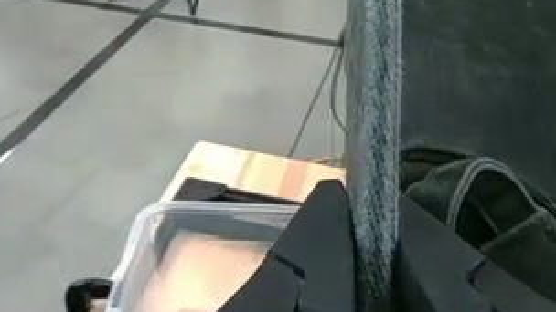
depth at the surface at (x=104, y=241): 188 centimeters.
camera distance the surface at (x=240, y=48) minus the surface at (x=85, y=245): 101 centimeters.
camera proximity the surface at (x=333, y=44) vs the surface at (x=50, y=130): The surface at (x=50, y=130).
estimated depth of the surface at (x=286, y=123): 240 centimeters.
estimated 3D distance, the surface at (x=104, y=241) to the surface at (x=222, y=134): 66 centimeters.
dist the surface at (x=240, y=48) to the surface at (x=50, y=130): 99 centimeters.
camera depth of the surface at (x=222, y=134): 234 centimeters.
